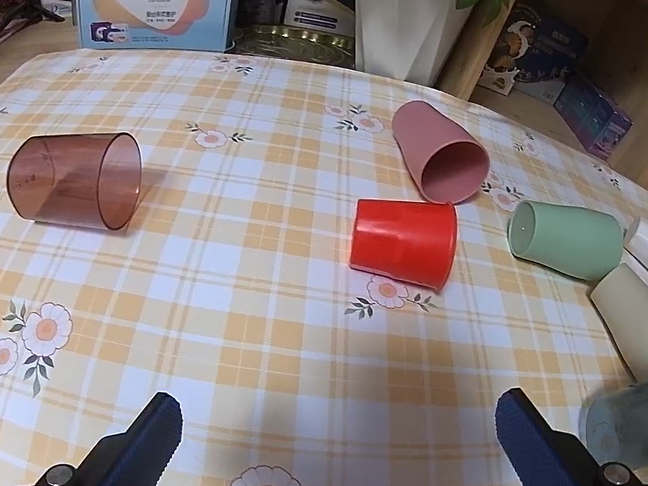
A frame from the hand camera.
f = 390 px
The red cup at (400, 239) has a depth from the camera of 25.0 cm.
The green cup at (579, 242) has a depth from the camera of 30.4 cm.
The flower pot has a depth from the camera of 42.8 cm.
The pink cup at (439, 139) has a depth from the camera of 31.2 cm.
